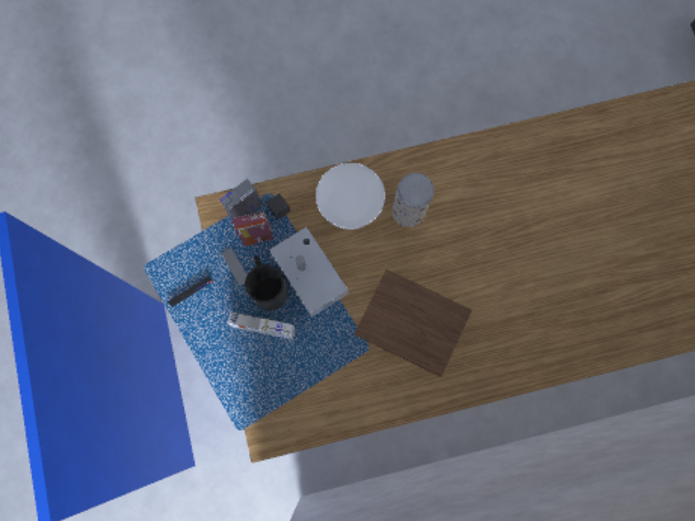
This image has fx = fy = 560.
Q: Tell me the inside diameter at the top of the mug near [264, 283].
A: Approx. 63 millimetres.
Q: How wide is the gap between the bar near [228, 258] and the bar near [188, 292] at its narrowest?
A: Approx. 41 millimetres.
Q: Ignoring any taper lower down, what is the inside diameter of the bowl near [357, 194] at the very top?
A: Approx. 133 millimetres.
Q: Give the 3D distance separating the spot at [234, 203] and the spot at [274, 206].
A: Approx. 85 millimetres.
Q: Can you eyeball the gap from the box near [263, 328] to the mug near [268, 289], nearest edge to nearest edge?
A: Approx. 24 millimetres.
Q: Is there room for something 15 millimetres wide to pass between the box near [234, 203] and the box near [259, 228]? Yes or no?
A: Yes.
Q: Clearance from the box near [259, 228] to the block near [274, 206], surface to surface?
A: Approx. 21 millimetres.
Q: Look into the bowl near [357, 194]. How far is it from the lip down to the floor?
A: Approx. 29 millimetres.
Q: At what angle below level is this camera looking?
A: Approx. 75°.
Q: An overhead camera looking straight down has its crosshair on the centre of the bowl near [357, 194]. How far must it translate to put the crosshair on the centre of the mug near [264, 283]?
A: Approx. 245 millimetres.
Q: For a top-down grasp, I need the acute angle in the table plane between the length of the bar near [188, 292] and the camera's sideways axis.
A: Approx. 34°.
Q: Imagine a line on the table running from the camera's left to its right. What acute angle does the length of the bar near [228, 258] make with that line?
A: Approx. 60°.
